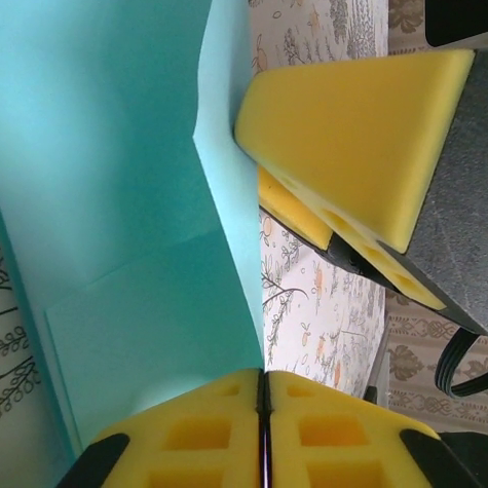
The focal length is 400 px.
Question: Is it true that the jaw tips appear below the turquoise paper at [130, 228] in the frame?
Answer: Yes.

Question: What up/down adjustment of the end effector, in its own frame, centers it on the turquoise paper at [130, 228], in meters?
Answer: Up: 0.035 meters.

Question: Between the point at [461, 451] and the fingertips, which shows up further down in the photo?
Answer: The point at [461, 451].

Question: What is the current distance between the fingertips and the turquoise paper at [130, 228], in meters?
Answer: ~0.048 meters.

